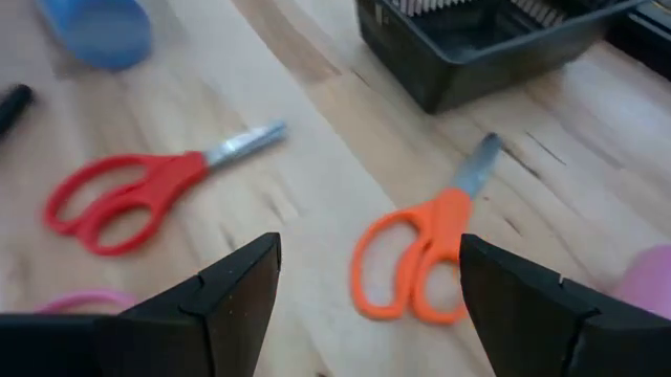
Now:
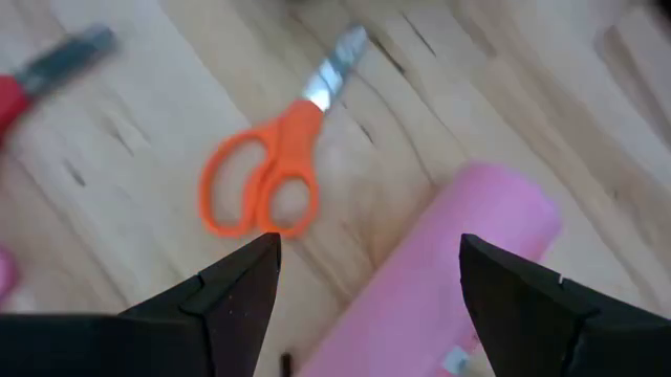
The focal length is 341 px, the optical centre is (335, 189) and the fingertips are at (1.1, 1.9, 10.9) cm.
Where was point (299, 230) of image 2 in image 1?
[454, 316]
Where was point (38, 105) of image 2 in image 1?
[212, 178]
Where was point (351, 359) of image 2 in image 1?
out of view
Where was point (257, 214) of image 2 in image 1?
[414, 294]
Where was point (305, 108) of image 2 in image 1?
[455, 194]
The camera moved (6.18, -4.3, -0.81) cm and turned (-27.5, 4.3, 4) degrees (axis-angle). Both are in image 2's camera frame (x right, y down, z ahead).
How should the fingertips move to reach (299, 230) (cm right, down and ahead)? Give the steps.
In image 1: (454, 316)
Lens distortion: small
Corrected for the turn = (454, 316) rotated by (27.5, -4.3, -4) degrees = (423, 139)
Parallax in x = 423 - 299 = 124 px
Pixels from centre = 423 - 335 = 88 px
Depth = (focal length × move right - pixels from centre × move ahead) / parallax = (341 × 6.18 - 88 × (-0.81)) / 124 = (2107.38 - (-71.28)) / 124 = 2178.66 / 124 = 17.6 cm
Right of the camera = (x - centre x) × depth / focal length = (299 - 335) × 17.6 / 341 = -1.9 cm
Down from the camera = (y - centre y) × depth / focal length = (230 - 189) × 17.6 / 341 = 2.1 cm
Offset = (right, down, depth) - fingertips = (-1.9, 2.1, 17.6) - (1.1, 1.9, 10.9) = (-3.0, 0.2, 6.7) cm
Is that point where the fingertips would close? no
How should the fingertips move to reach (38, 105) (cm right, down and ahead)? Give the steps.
In image 1: (212, 178)
Lens distortion: small
Corrected for the turn = (212, 178) rotated by (27.5, -4.3, -4) degrees = (155, 6)
Parallax in x = 155 - 38 = 117 px
Pixels from centre = 155 - 335 = -180 px
Depth = (focal length × move right - pixels from centre × move ahead) / parallax = (341 × 6.18 - (-180) × (-0.81)) / 117 = (2107.38 - 145.8) / 117 = 1961.58 / 117 = 16.8 cm
Right of the camera ≈ -14.8 cm
Down from the camera ≈ -4.2 cm
Offset = (right, down, depth) - fingertips = (-14.8, -4.2, 16.8) - (1.1, 1.9, 10.9) = (-15.9, -6.1, 5.9) cm
Is that point where the fingertips would close? no
